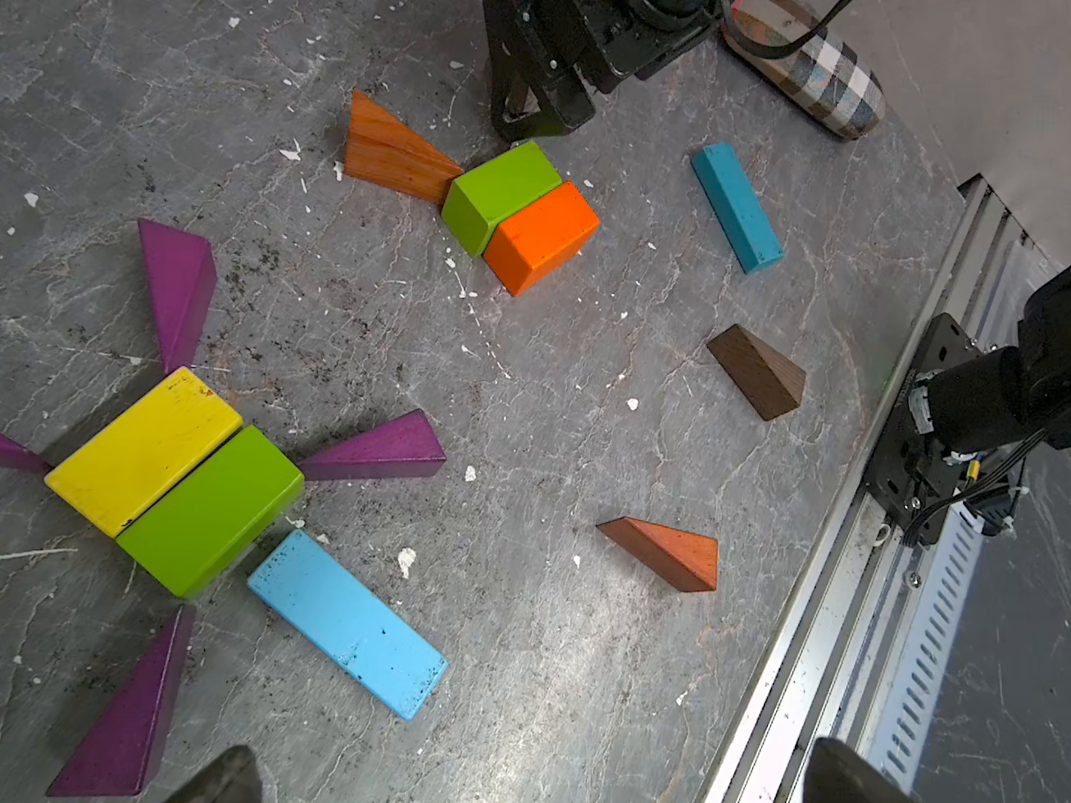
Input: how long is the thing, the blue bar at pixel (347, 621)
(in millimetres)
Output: 86 mm
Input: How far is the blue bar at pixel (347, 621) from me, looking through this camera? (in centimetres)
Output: 22.9 cm
